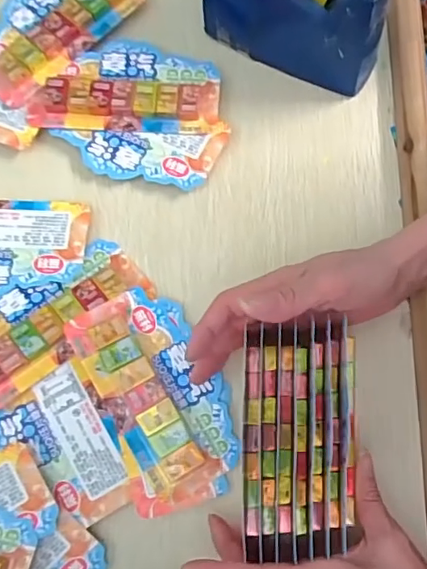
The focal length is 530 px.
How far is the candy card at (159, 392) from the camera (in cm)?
36.2
